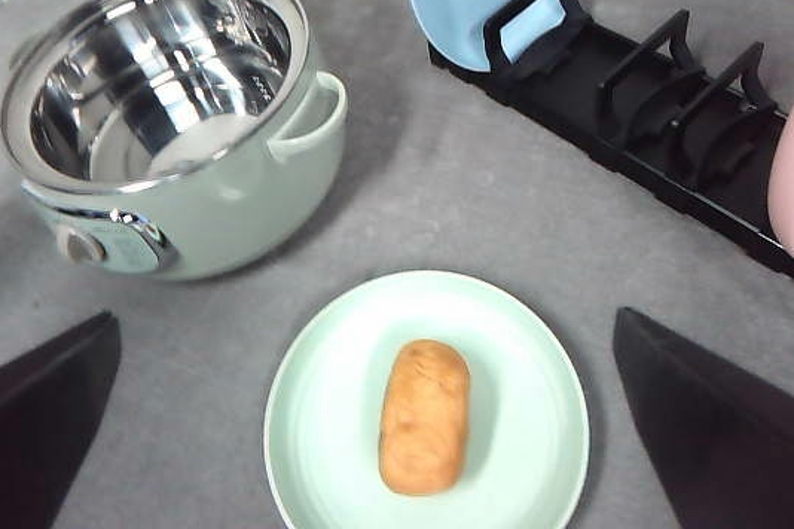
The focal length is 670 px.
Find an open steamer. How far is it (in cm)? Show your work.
Pixel: (243, 205)
Edge pixels: (34, 203), (315, 53)
Span in pixels = √((315 - 34)² + (203 - 53)²) = 319 px
True span ≈ 22.1 cm
Distance from the camera = focal length × true span / span in pixels = 670 × 22.1 / 319 = 46.4 cm
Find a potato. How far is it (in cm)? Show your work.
Pixel: (424, 418)
Edge pixels: (421, 496), (427, 340)
Span in pixels = √((427 - 421)² + (496 - 340)²) = 156 px
True span ≈ 8.8 cm
Distance from the camera = focal length × true span / span in pixels = 670 × 8.8 / 156 = 37.8 cm
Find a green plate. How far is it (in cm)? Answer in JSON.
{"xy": [326, 442], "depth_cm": 43.8}
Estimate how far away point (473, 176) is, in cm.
55.3
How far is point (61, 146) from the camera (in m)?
0.523
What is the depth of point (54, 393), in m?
0.094
